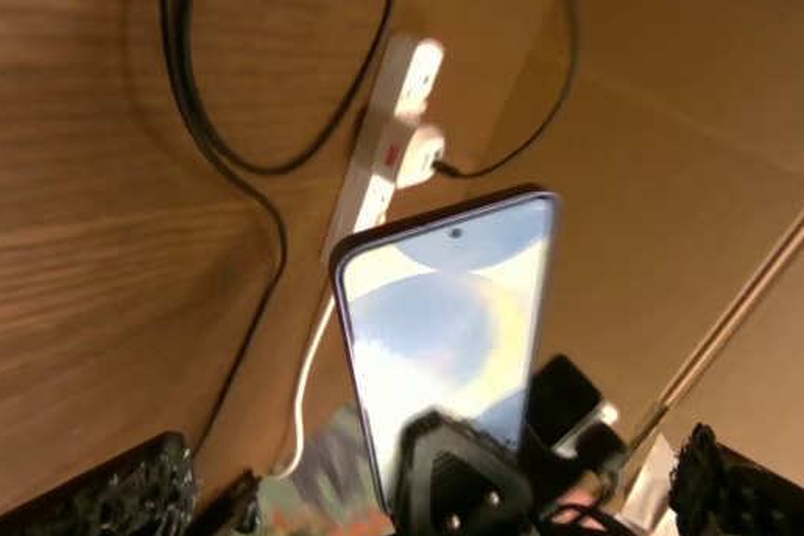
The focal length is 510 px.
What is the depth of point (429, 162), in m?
0.412
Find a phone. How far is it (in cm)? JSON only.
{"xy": [440, 273], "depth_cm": 15.5}
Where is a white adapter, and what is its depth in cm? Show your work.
Location: (399, 148)
Opposite edges: (355, 143), (432, 168)
Span in pixels = √((432 - 355)² + (168 - 143)²) = 81 px
Real span ≈ 6.5 cm
Depth = focal length × real span / span in pixels = 510 × 6.5 / 81 = 40.9 cm
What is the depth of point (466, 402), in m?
0.202
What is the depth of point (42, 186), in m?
0.199
